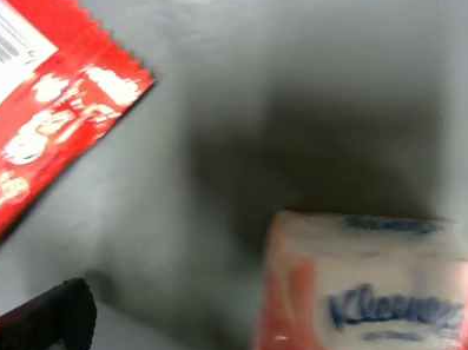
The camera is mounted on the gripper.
To line up with the red packet near (4, 127), the gripper should sidestep left.
If the robot picked up the blurred Kleenex tissue pack near (381, 303), it would carry it to the red packet near (4, 127) by moving it to the left in the frame.
The answer for where the blurred Kleenex tissue pack near (381, 303) is vertically in the image relative to the red packet near (4, 127) is down.
